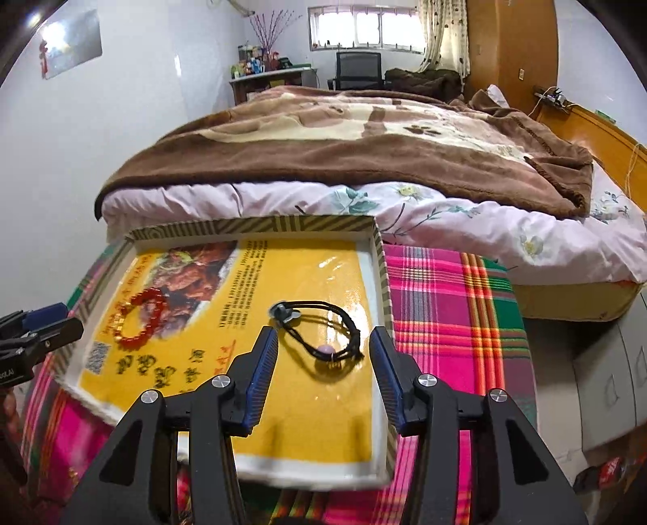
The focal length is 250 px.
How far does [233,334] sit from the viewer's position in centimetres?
19.6

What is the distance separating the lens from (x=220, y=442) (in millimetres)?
51

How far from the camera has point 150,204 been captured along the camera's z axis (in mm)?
488

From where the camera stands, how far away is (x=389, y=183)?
17.50 inches

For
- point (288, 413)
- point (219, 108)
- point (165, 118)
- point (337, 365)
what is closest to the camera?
point (288, 413)

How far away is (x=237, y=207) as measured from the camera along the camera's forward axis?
0.47 meters

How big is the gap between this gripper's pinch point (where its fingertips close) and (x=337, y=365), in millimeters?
58

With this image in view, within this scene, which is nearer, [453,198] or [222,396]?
[222,396]

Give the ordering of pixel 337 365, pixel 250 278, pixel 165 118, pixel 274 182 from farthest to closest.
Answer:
pixel 165 118 > pixel 274 182 > pixel 250 278 > pixel 337 365

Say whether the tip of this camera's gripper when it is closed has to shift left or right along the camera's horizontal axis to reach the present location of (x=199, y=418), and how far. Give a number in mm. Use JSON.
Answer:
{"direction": "left", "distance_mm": 37}

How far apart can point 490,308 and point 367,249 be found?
0.14 metres

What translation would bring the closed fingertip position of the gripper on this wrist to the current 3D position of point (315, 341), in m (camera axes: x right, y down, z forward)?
(-0.006, 0.018, 0.061)

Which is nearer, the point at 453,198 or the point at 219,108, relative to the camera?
the point at 453,198

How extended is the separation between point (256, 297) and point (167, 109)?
1829mm

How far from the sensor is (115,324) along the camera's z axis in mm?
205

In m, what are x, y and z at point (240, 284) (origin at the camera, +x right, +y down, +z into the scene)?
(-0.078, 0.013, 0.232)

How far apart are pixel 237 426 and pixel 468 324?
0.20 m

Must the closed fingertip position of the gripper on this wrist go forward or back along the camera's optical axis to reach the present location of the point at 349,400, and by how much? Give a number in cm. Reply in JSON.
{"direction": "forward", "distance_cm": 2.8}

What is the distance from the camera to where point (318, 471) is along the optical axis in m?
0.12

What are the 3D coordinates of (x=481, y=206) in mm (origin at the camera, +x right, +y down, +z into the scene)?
(298, -122, 386)

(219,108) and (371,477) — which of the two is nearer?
(371,477)

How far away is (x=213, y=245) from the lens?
0.913 ft

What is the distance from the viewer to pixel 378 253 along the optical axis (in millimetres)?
220

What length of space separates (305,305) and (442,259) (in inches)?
6.04

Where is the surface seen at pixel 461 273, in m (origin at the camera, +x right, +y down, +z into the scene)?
(0.145, 0.002, 0.229)

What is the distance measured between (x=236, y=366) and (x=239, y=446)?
0.10 meters

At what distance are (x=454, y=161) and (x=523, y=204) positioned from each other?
9.05 inches
